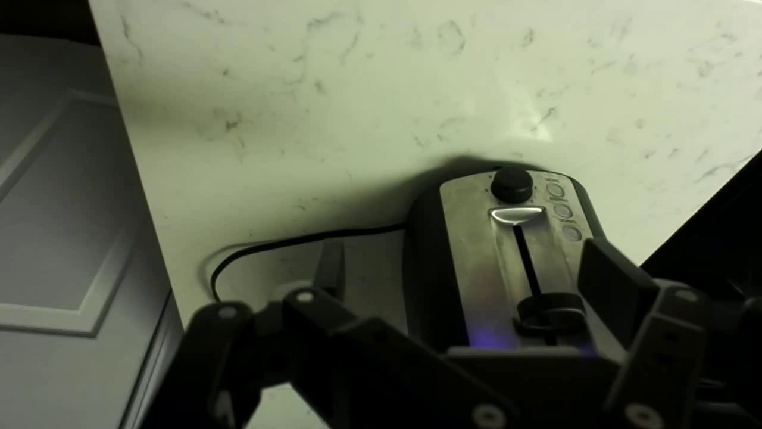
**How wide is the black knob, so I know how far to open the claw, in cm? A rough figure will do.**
3 centimeters

